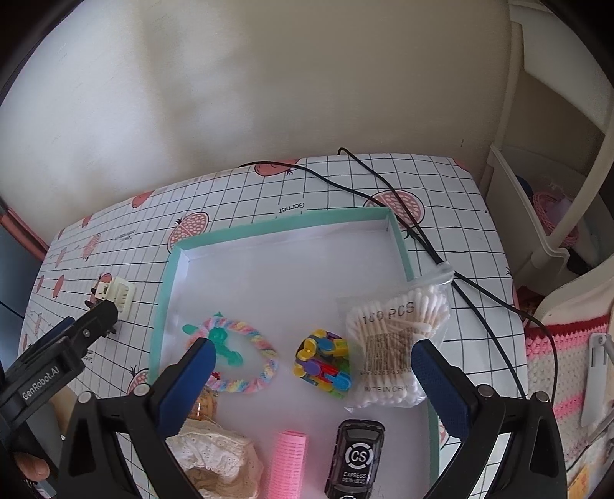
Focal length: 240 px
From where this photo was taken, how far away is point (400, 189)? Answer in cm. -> about 24.6 cm
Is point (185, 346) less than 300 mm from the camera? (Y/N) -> Y
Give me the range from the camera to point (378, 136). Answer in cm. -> about 31.9 cm
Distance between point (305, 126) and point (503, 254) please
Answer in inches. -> about 12.8 in
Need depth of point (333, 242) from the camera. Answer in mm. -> about 222 mm
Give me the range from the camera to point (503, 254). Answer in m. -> about 0.185 m
